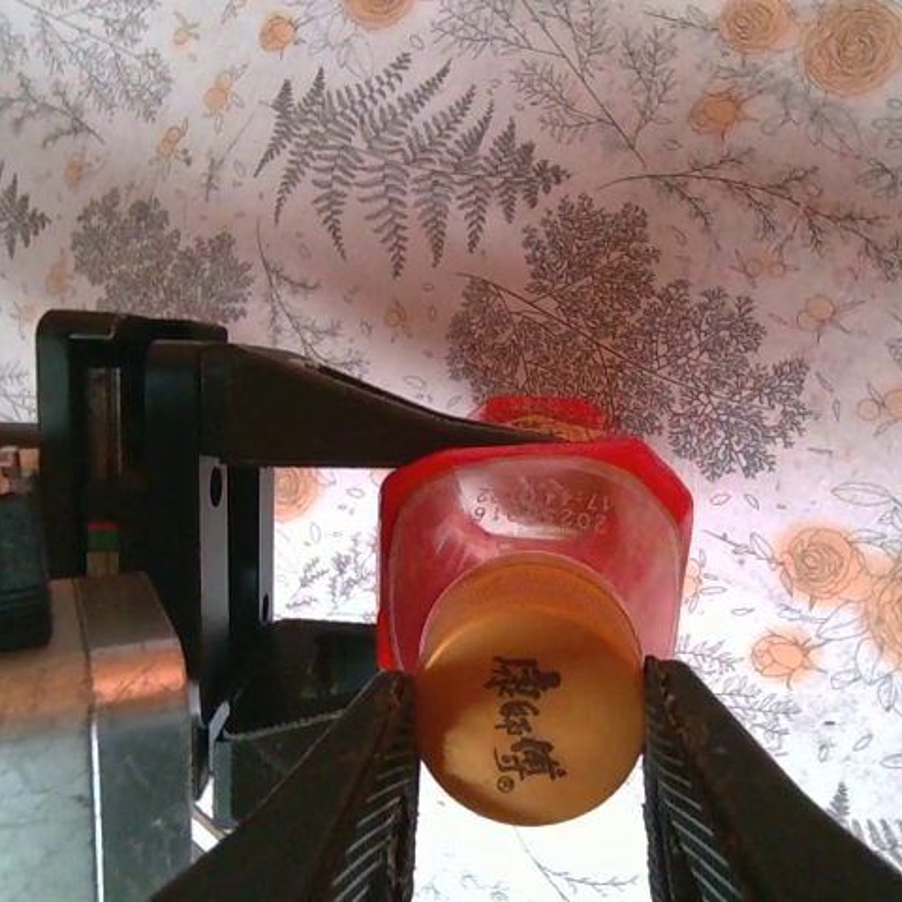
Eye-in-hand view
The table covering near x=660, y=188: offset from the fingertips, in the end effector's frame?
The gripper should go 2.3in right, 1.4in up and 9.9in forward.

